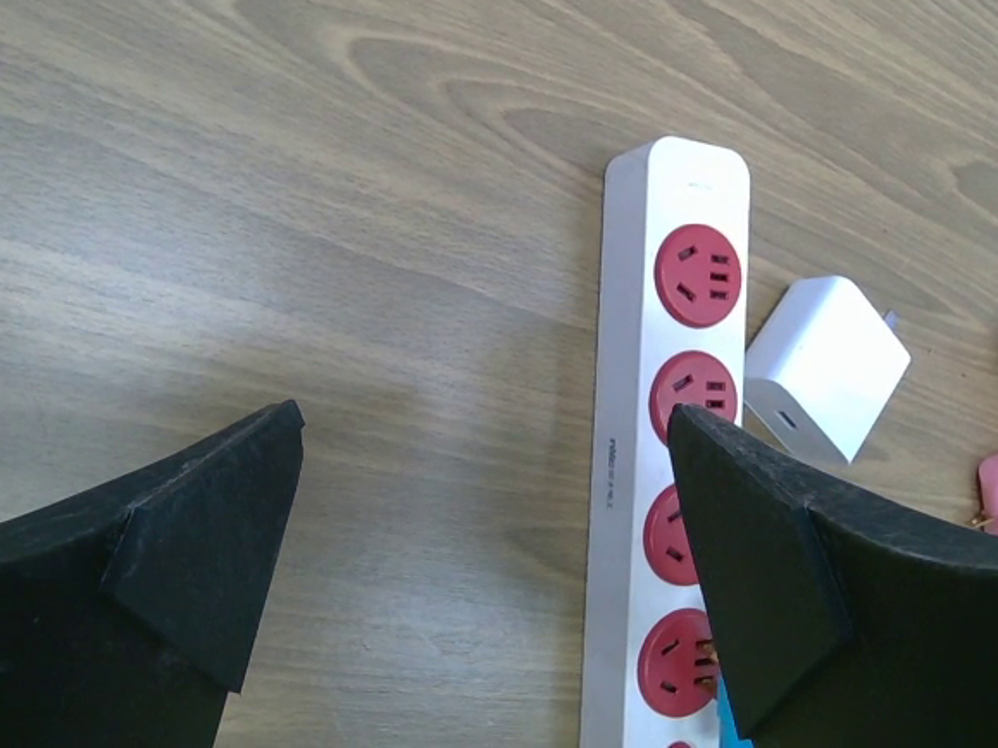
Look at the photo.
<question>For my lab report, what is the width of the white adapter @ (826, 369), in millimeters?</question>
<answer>About 57 millimeters</answer>
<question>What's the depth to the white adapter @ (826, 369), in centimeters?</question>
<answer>About 25.8 centimeters</answer>
